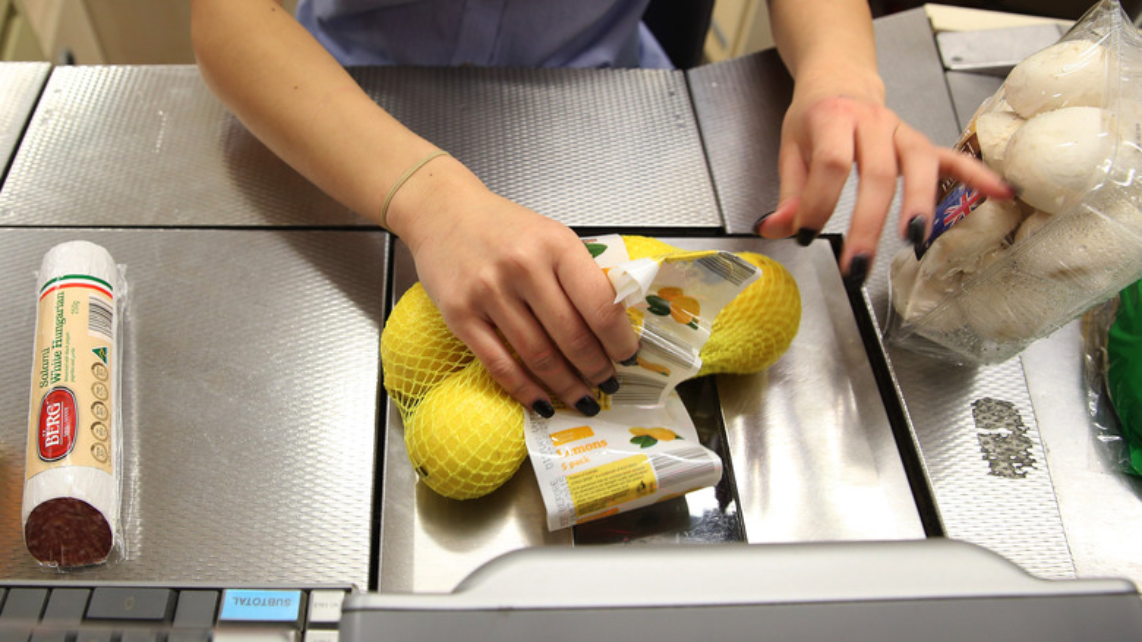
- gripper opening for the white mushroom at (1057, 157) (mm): 55
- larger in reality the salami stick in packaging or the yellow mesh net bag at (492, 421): yellow mesh net bag
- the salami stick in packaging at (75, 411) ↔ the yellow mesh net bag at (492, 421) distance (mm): 215
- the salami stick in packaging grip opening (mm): 44
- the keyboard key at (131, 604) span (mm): 39
